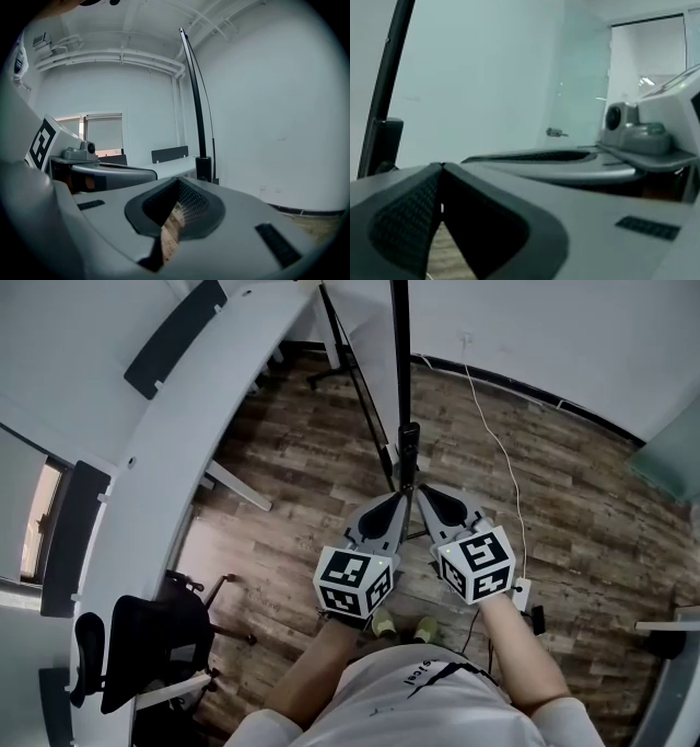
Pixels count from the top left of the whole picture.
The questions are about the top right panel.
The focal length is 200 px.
depth order the surface at 408,73 vs the surface at 610,15 - farther:
the surface at 610,15
the surface at 567,104 to the surface at 489,111 straight line:
0.82 meters
farther object (the surface at 567,104 | the surface at 399,89):
the surface at 567,104
distance from the surface at 610,15 to the surface at 399,89:
2.49 meters
farther one between the surface at 489,111 and the surface at 392,39:
the surface at 489,111
the surface at 488,56 camera depth:
1.53 meters
